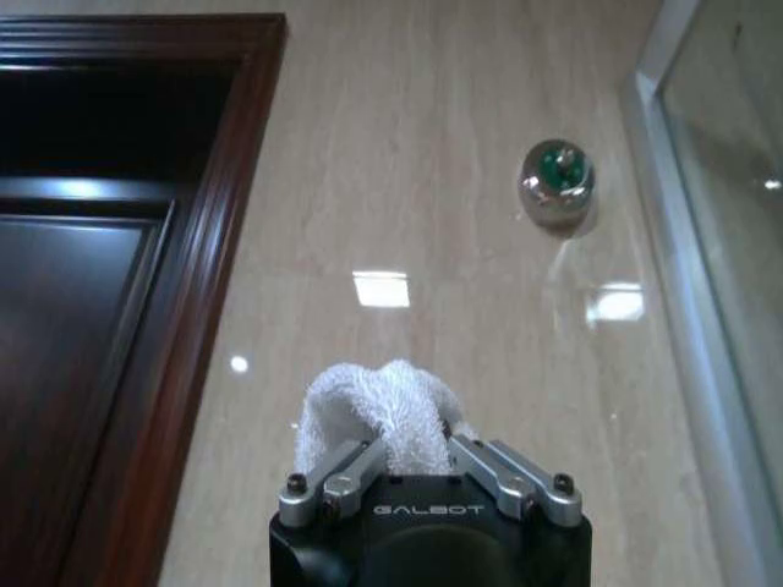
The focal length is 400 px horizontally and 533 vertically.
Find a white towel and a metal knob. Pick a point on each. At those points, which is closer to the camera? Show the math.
White towel: pixel (398, 402), depth: about 16.2 cm
Metal knob: pixel (556, 177), depth: about 49.1 cm
Compare the depths: 16.2 < 49.1
Closer to the camera: white towel
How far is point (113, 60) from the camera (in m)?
0.635
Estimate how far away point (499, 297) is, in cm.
44.4
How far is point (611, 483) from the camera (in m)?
0.361
